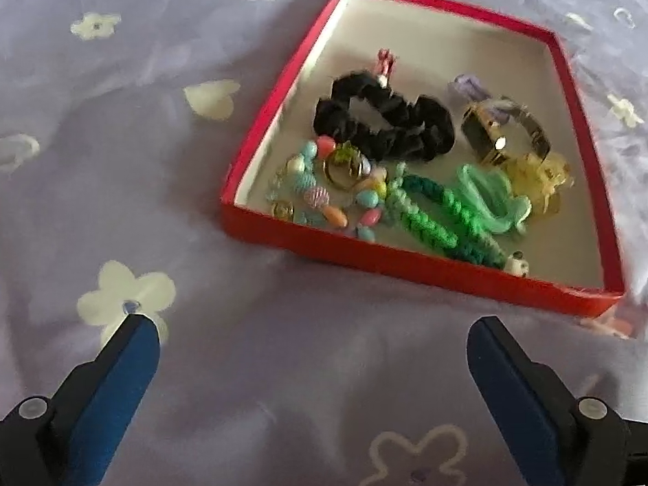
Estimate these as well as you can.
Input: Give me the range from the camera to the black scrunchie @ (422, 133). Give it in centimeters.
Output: 24.7 centimeters.
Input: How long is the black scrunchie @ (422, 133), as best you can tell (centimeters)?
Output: 8.5 centimeters.
